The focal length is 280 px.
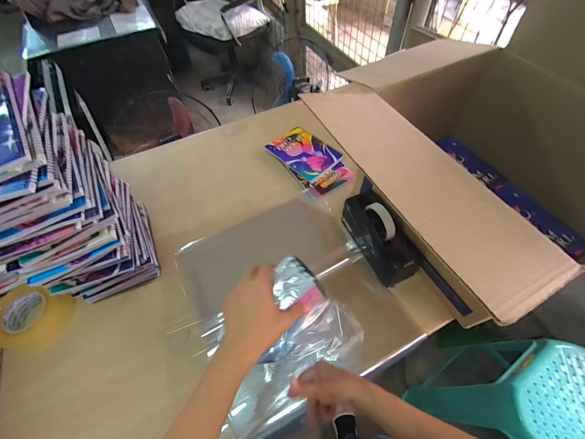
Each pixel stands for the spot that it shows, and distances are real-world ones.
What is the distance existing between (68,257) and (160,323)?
0.730 feet

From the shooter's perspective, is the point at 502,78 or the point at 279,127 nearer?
the point at 502,78

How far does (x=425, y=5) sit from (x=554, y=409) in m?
1.345

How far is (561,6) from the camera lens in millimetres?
509

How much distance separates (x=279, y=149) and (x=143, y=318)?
0.586m

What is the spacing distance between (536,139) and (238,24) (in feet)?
7.770

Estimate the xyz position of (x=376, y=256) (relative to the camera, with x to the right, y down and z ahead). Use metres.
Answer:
(0.185, 0.081, 0.602)

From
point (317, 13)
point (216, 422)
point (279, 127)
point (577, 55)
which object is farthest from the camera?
point (317, 13)

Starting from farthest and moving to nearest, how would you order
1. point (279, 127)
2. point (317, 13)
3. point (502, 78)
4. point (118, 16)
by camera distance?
point (118, 16) > point (317, 13) > point (279, 127) > point (502, 78)

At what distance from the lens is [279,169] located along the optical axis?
0.820 meters

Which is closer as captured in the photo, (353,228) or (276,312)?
(276,312)

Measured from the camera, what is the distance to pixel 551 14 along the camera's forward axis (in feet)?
1.720

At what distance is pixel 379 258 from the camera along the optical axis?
0.596m

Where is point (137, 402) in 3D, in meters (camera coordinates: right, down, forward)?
(-0.289, 0.341, 0.512)

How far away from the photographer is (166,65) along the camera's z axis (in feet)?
6.838

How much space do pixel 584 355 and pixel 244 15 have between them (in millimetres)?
2834

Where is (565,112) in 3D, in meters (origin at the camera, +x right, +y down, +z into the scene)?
(0.587, -0.230, 0.591)

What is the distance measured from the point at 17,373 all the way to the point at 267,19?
8.980ft

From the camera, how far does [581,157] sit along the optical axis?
60.2cm

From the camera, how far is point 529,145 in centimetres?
69.1

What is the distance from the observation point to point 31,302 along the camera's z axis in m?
0.635

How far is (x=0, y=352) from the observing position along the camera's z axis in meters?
0.577

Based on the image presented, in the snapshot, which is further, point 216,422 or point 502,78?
point 502,78
